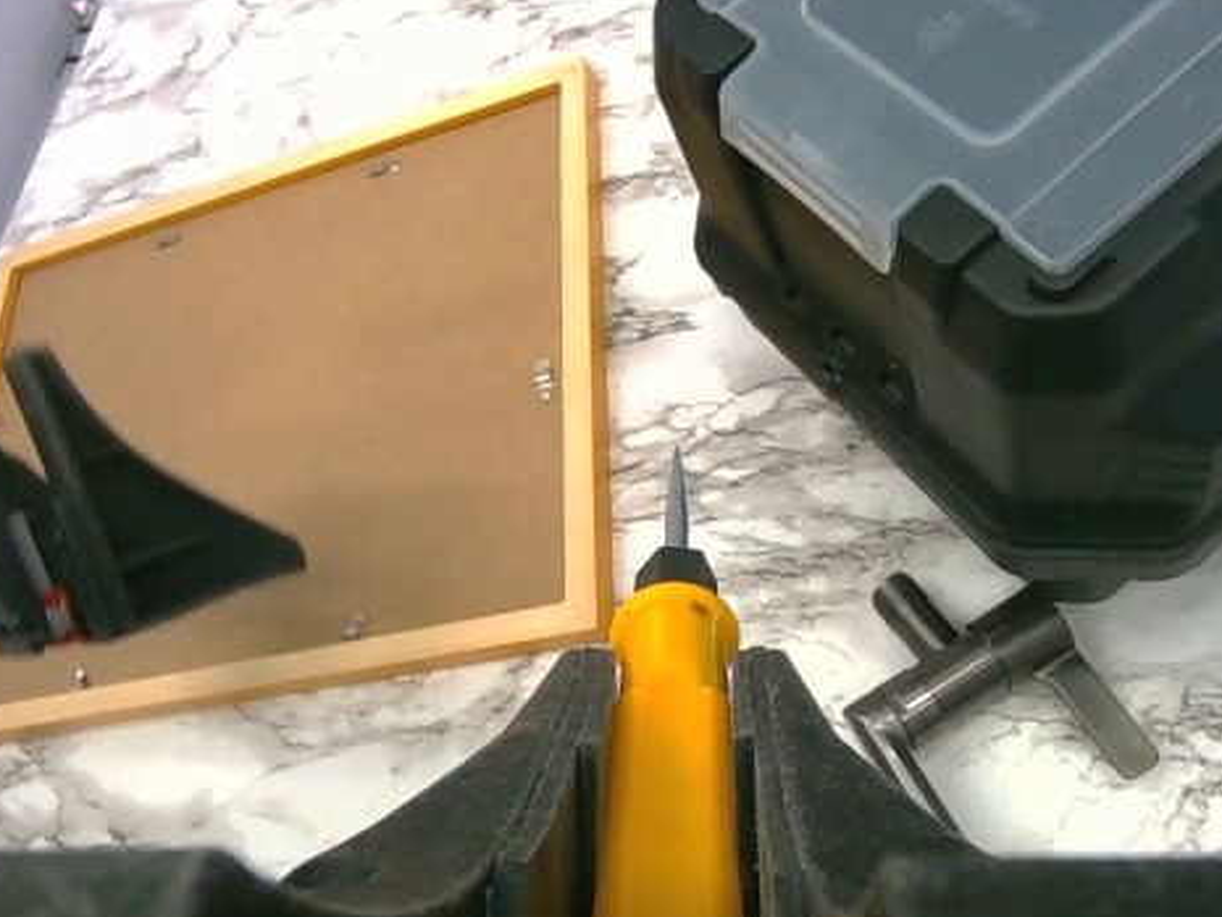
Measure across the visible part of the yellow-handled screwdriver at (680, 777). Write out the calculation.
True size ≈ 1.4 cm
Edge pixels: (605, 777), (734, 777)
Apparent size = 734 - 605 = 129 px
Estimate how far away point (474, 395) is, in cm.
52.1
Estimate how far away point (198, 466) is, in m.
0.568
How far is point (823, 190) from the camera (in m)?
0.257
